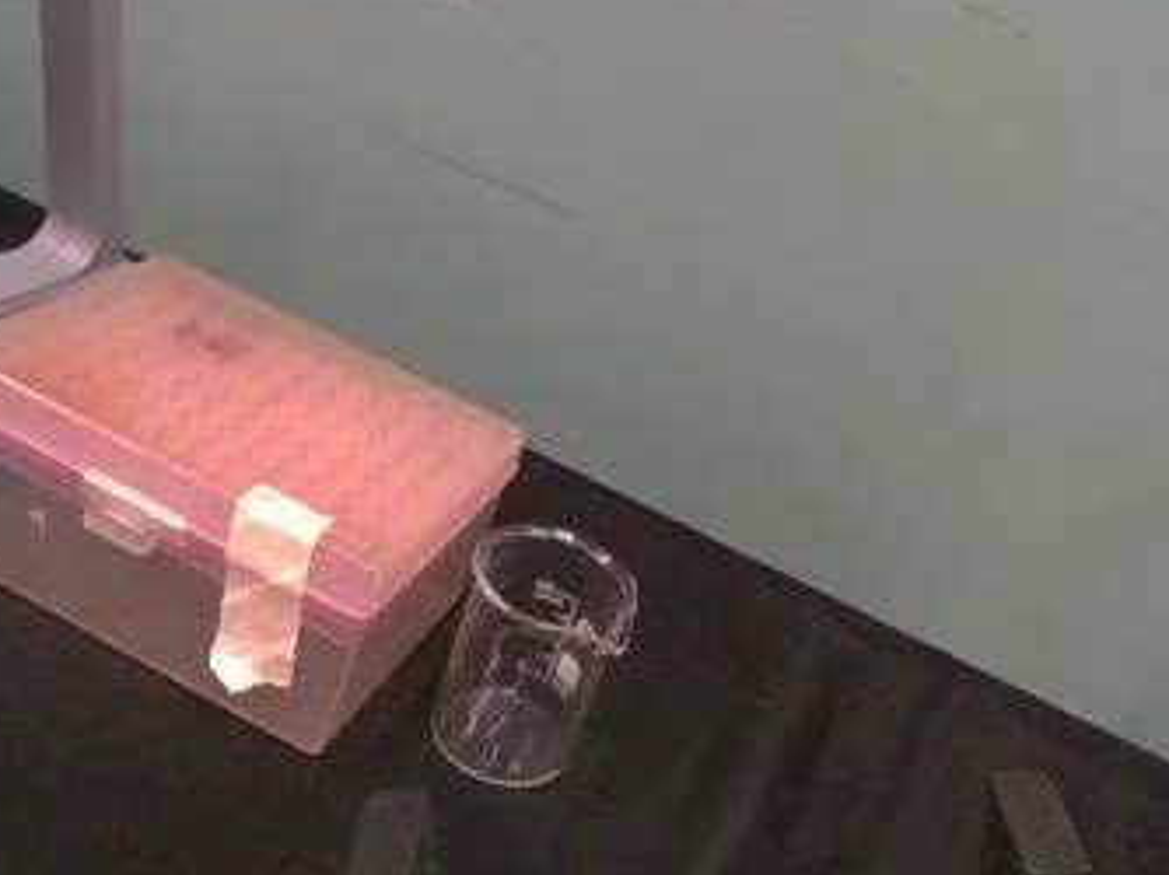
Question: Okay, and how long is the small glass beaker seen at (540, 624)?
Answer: ~0.061m.

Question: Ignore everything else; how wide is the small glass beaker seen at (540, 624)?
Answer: ~0.033m.

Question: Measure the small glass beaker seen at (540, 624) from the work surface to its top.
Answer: ~0.047m.

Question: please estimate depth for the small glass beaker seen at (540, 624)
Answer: ~0.300m.

